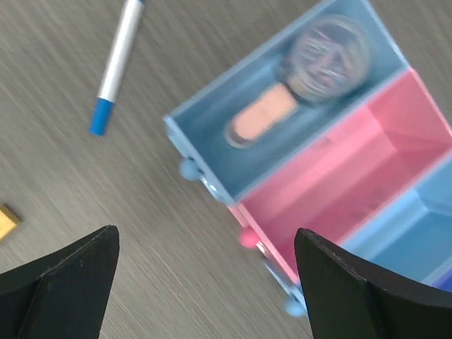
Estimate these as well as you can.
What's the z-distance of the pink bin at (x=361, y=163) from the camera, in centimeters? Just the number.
31.3
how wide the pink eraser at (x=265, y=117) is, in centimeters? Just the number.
2.3
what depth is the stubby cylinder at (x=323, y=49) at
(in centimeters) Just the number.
25.6
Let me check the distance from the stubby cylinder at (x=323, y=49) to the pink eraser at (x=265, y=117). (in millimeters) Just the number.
70
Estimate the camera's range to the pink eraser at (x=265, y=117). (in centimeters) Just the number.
25.7
